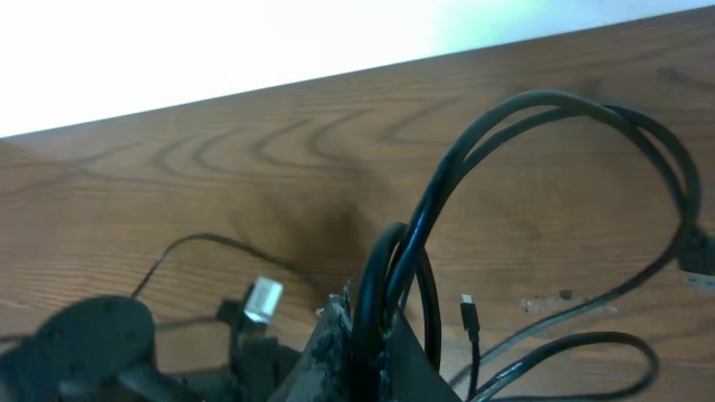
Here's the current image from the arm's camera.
farther from camera: the surface at (263, 309) or the surface at (590, 97)?
Answer: The surface at (590, 97)
Calculate the distance from the surface at (317, 105) to the surface at (695, 238). Use cm. No need to be exact. Write numbers in words.
Answer: Forty-four centimetres
Estimate depth: the surface at (301, 53). Use cm. No need to be exact. Write numbers in words.
Answer: Forty-eight centimetres
what is the distance from camera to the surface at (350, 216) minus the distance to the surface at (695, 238)
Use cm. No need to be exact. Write numbers in words.
Answer: Thirteen centimetres
How far from the surface at (301, 53) is the surface at (350, 216)? Use cm. No need to be exact. Write numbers in words.
Answer: Twenty-three centimetres
What's the depth of the surface at (88, 56) in this frame? Use cm. No need to be exact. Write numbers in words.
Answer: Fifty-one centimetres
